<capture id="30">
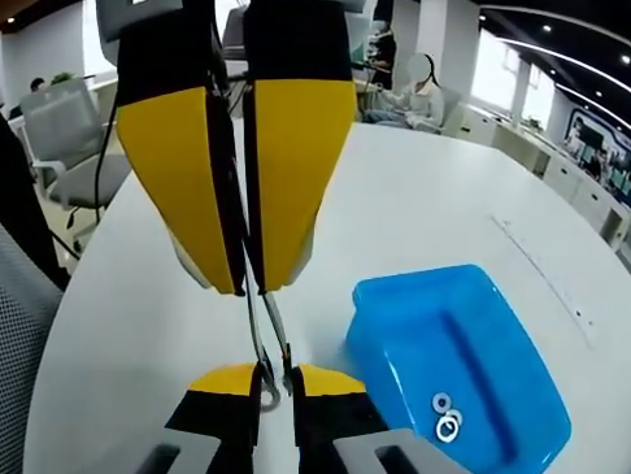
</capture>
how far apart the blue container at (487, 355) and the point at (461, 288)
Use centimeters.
about 6.1 centimetres
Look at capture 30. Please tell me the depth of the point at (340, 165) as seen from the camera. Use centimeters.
about 45.2 centimetres
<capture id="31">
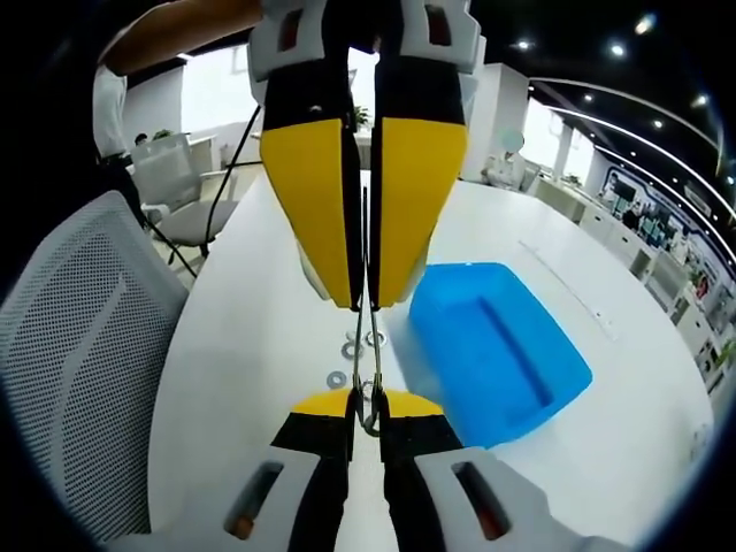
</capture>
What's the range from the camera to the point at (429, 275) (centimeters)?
about 22.5 centimetres
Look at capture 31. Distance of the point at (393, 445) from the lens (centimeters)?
about 6.3 centimetres
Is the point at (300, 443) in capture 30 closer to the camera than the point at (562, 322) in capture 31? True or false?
true
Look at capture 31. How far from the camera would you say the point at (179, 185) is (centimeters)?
about 108.2 centimetres
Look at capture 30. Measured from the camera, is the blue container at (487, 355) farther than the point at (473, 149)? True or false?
false
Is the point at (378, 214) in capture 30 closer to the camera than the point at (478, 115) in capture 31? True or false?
true
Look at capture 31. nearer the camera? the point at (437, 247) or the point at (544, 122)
the point at (437, 247)
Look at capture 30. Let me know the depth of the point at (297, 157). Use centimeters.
about 5.3 centimetres
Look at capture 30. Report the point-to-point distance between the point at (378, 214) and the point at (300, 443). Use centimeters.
about 30.2 centimetres
